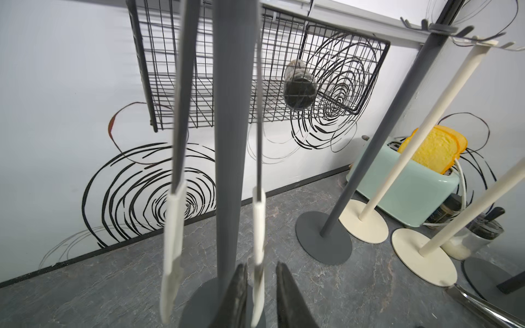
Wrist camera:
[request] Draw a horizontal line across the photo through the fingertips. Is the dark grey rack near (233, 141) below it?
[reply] No.
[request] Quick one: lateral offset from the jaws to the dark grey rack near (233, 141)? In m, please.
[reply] Left by 0.016 meters.
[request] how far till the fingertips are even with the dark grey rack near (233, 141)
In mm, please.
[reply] 38 millimeters.
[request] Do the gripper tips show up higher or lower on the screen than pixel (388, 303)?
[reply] Higher.
